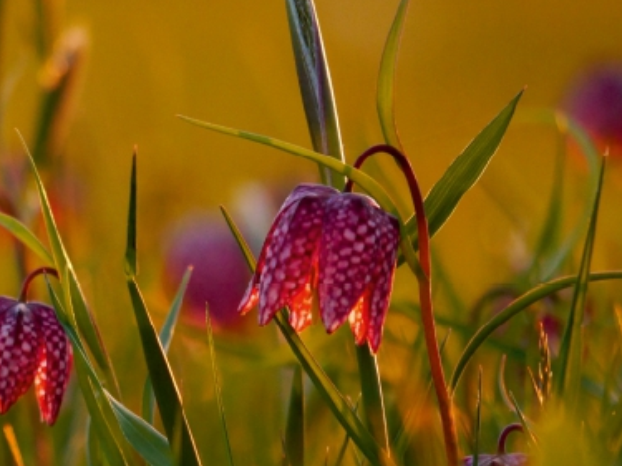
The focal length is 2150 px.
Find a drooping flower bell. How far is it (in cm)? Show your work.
Pixel: (327, 262)
Edge pixels: (294, 325), (365, 196)
Apparent size = sqrt((365 - 294)**2 + (325 - 196)**2) = 147 px
Physical size ~ 3.6 cm
Depth = focal length * physical size / apparent size = 2150 * 3.6 / 147 = 52.7 cm
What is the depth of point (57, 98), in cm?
77.3
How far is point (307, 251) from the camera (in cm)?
52.2
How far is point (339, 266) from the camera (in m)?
0.515
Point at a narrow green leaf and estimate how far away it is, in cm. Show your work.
Pixel: (578, 302)
Edge pixels: (561, 395), (606, 158)
Apparent size = sqrt((606 - 561)**2 + (395 - 158)**2) = 241 px
Physical size ~ 5.9 cm
Depth = focal length * physical size / apparent size = 2150 * 5.9 / 241 = 52.6 cm
